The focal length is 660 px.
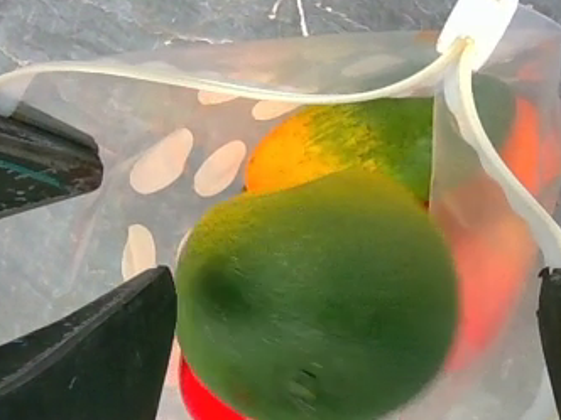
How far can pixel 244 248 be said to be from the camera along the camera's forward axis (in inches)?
6.68

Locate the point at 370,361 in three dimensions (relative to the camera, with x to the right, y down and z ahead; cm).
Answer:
(2.3, 3.8, 16.3)

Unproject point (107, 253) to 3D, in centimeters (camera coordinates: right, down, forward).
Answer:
(-10.6, 2.7, 42.6)

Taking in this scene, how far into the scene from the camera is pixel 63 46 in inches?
17.29

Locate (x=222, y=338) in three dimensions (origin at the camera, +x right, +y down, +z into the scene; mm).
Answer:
(-14, 32, 169)

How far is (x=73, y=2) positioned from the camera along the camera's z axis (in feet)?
1.44

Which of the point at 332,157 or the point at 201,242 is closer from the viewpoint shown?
the point at 201,242

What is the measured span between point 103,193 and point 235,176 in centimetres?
9.0

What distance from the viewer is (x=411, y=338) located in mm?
165

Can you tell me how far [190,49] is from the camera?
0.39 m

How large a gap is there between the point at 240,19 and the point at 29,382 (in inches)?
13.41

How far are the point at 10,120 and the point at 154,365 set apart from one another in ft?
0.24

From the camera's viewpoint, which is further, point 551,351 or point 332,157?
point 332,157

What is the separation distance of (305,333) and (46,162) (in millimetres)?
78

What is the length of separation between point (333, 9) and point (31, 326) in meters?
0.28

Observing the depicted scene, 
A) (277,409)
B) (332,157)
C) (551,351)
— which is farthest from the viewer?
(332,157)

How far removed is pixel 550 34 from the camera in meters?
0.34

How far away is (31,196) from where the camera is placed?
183 mm

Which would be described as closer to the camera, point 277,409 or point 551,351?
point 551,351

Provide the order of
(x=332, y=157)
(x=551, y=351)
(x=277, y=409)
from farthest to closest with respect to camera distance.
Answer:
(x=332, y=157) → (x=277, y=409) → (x=551, y=351)

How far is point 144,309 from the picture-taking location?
132mm

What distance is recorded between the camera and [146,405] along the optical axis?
0.438 feet

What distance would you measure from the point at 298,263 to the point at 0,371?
0.08 m
